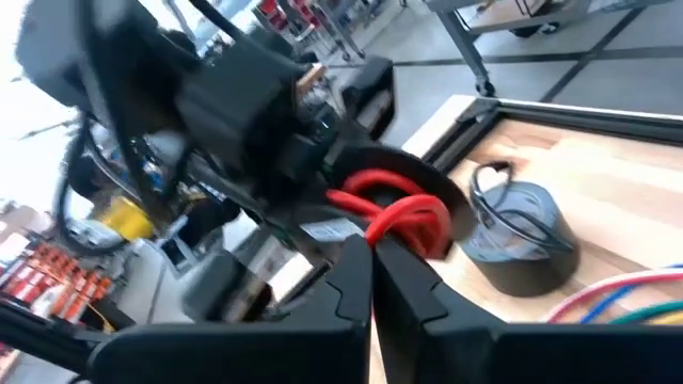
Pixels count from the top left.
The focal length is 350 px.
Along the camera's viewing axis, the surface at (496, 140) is 573 millimeters out.
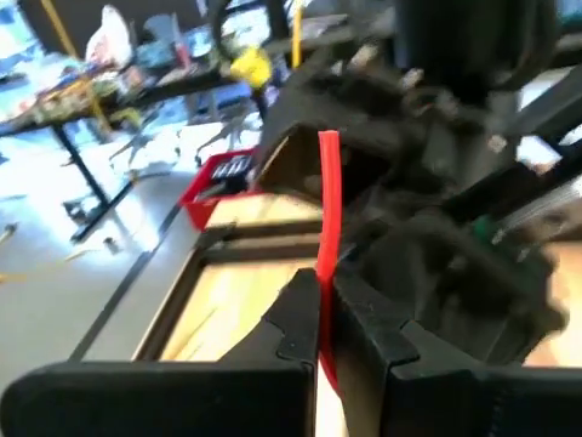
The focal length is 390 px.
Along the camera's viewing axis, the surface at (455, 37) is 160 millimeters out.
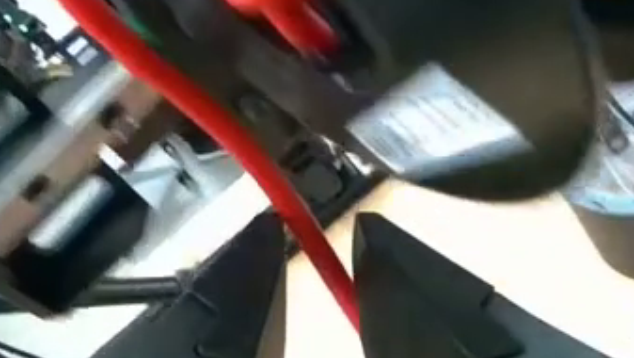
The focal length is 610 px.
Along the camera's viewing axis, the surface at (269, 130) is 128 millimeters out.
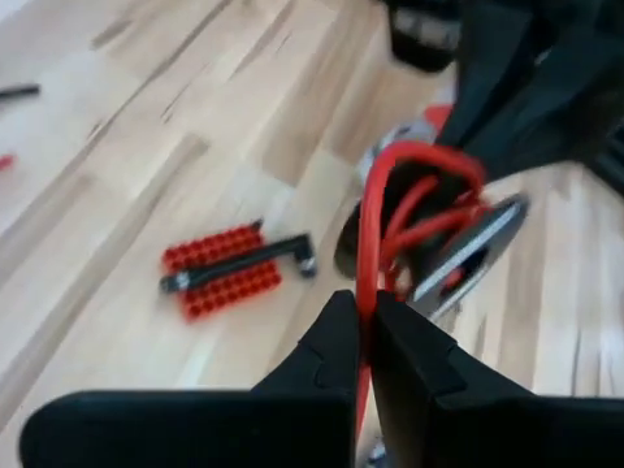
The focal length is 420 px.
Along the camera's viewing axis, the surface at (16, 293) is 220 millimeters out.
